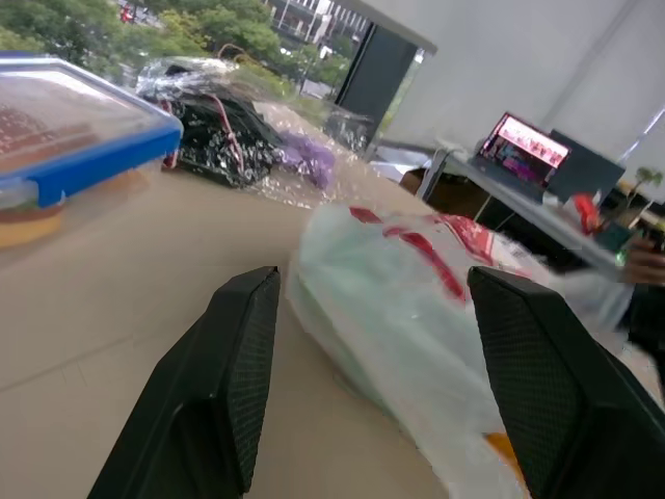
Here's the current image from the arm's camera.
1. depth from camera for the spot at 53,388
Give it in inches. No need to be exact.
8
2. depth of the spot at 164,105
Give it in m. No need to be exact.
0.43
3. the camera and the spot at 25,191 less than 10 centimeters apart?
No
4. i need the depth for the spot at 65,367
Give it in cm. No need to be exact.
21
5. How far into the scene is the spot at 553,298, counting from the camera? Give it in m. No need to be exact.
0.08
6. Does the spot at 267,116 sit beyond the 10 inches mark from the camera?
Yes
